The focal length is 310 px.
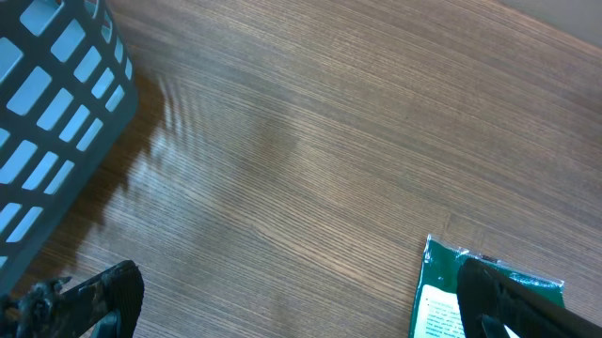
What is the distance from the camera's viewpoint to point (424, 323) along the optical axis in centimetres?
25.8

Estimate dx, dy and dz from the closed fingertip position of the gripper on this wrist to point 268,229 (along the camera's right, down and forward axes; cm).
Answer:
(-2.9, 2.0, 17.8)

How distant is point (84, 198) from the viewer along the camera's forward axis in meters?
0.265

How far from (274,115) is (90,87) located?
0.503 ft

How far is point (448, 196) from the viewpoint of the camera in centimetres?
30.0

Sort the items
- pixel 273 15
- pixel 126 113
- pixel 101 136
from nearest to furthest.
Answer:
pixel 101 136, pixel 126 113, pixel 273 15

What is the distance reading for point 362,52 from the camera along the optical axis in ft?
1.110

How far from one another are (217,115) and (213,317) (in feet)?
0.600

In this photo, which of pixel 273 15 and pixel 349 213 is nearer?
pixel 349 213

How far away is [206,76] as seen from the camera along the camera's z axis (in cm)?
31.0

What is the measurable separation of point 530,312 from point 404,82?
302mm

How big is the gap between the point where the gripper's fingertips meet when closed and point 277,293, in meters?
0.179

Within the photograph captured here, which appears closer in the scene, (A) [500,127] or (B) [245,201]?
(B) [245,201]

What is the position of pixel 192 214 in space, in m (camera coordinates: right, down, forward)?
(-0.097, 0.040, 0.270)

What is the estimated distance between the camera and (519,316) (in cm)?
6.8

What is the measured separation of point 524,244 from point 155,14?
1.461 ft

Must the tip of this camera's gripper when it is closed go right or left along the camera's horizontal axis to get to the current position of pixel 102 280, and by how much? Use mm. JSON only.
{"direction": "left", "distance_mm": 50}

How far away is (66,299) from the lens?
0.068 meters

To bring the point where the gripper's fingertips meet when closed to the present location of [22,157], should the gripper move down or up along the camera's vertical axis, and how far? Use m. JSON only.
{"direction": "up", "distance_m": 0.041}

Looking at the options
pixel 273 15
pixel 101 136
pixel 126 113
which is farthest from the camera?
pixel 273 15

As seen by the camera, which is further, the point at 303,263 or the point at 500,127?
the point at 500,127

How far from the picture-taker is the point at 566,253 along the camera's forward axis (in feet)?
0.971

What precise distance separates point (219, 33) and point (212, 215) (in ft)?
0.641

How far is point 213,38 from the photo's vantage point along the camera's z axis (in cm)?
32.4

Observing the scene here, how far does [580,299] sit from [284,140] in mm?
318

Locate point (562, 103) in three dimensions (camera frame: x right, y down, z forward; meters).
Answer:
(0.299, -0.076, 0.347)

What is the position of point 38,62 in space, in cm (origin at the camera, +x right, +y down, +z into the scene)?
(-13.9, -5.6, 15.9)
